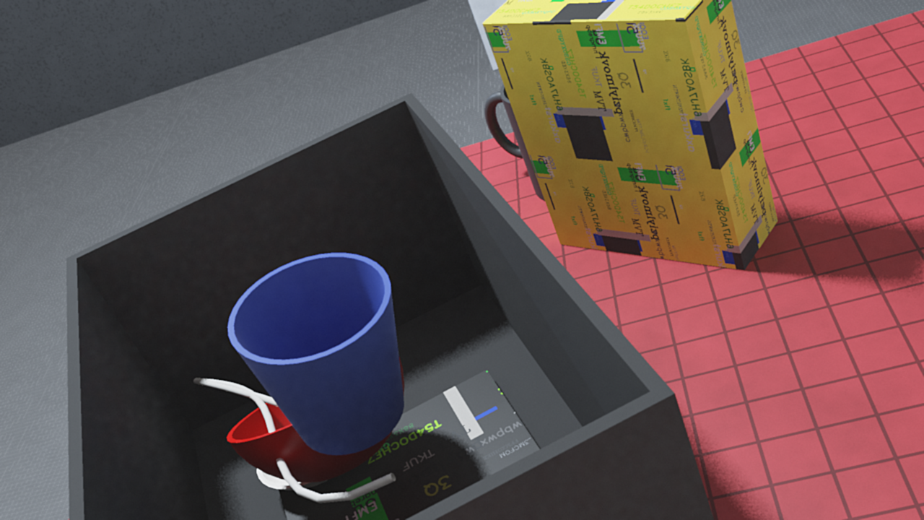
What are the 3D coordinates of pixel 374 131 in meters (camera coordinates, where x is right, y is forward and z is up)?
(-0.061, 0.738, 0.089)

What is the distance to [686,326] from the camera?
71.2 centimetres

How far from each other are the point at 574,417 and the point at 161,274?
0.300 m

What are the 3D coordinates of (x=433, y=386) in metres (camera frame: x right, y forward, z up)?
(-0.020, 0.746, -0.089)

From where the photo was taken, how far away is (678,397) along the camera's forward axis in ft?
2.171

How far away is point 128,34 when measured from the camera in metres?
3.410

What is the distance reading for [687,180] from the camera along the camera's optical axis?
28.10 inches

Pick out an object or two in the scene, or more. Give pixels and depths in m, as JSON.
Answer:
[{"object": "box", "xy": [639, 125], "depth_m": 0.707}]

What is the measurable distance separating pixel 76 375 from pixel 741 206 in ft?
1.429

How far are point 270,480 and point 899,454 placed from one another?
1.243 feet

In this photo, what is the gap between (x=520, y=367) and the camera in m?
0.731

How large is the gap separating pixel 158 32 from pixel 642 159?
2973 millimetres

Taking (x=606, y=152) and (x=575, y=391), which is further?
(x=606, y=152)

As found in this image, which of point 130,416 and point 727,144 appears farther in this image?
point 727,144

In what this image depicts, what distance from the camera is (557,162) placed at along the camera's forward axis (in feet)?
2.551

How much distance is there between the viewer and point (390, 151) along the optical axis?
0.748 metres

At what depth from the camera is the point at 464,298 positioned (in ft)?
2.682

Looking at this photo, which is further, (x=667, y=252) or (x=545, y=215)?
(x=545, y=215)
